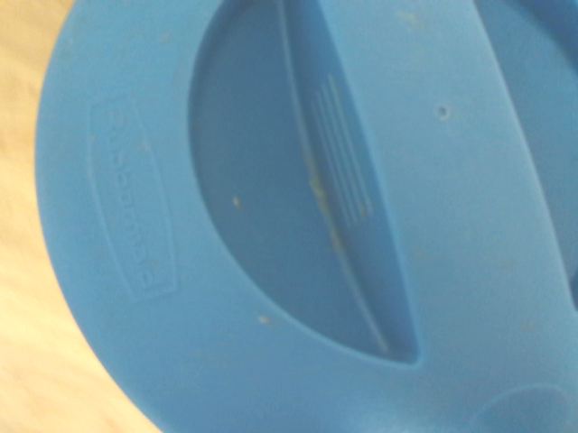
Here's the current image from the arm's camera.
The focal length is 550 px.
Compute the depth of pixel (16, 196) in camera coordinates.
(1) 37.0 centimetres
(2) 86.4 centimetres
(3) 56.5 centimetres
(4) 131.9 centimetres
(1) 37.0 centimetres

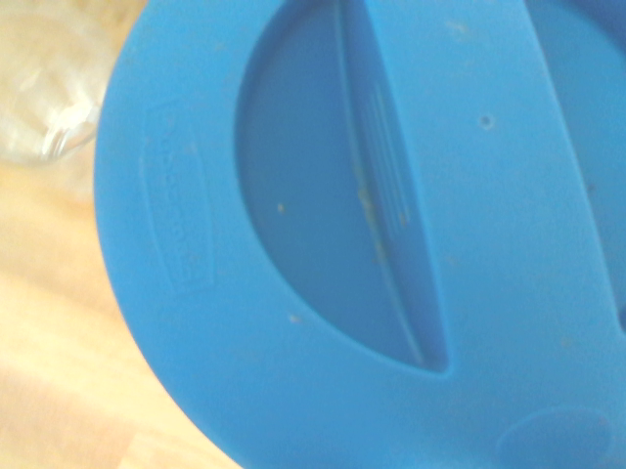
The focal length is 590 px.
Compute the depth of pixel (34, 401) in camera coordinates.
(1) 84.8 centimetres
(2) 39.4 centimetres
(2) 39.4 centimetres

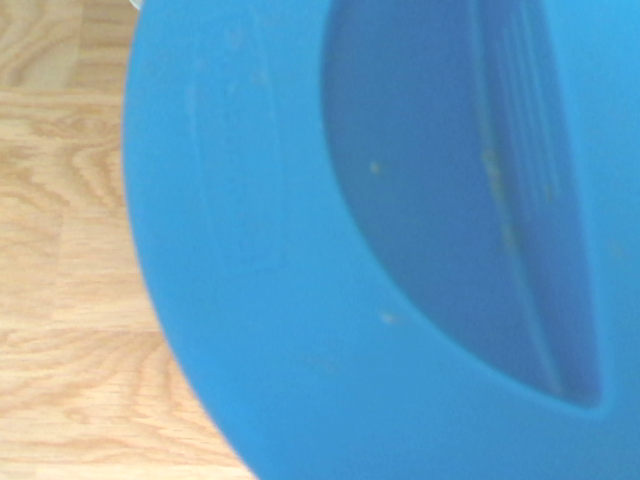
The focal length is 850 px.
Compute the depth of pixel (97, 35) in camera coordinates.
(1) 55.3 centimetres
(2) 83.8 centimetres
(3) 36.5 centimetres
(3) 36.5 centimetres

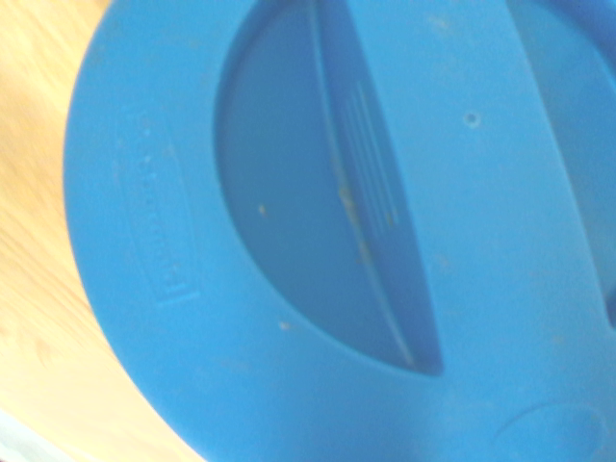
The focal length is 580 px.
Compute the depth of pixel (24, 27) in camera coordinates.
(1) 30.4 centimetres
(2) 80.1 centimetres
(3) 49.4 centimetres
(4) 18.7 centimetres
(1) 30.4 centimetres

